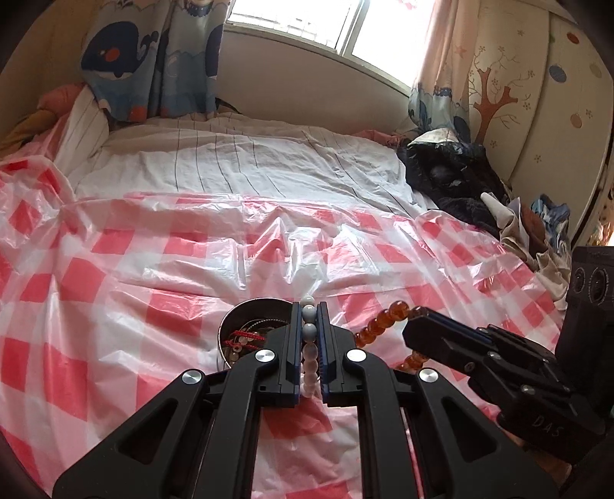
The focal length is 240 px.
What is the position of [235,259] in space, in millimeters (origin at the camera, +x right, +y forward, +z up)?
(-88, 289, -11)

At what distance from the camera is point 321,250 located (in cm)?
35.4

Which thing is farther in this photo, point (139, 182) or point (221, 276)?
point (139, 182)

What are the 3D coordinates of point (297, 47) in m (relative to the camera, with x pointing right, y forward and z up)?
(-0.032, 0.719, 0.845)

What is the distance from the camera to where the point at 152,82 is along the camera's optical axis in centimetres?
49.2

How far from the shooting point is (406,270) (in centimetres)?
36.0

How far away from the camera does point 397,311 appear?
0.114 meters

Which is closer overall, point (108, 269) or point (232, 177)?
point (108, 269)

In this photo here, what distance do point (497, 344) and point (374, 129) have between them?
4.172 feet

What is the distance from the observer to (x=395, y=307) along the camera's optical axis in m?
0.115

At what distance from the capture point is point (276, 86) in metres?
0.806

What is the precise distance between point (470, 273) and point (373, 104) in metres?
1.031

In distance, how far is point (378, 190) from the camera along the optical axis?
651 mm

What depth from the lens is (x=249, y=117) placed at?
0.835m

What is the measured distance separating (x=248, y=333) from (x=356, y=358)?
0.136 m

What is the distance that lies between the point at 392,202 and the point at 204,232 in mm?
507

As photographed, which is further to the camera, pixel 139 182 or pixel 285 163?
pixel 285 163

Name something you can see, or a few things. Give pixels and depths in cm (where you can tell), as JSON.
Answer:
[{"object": "white bracelet", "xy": [309, 353]}, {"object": "tin", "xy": [246, 330], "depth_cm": 19.9}]
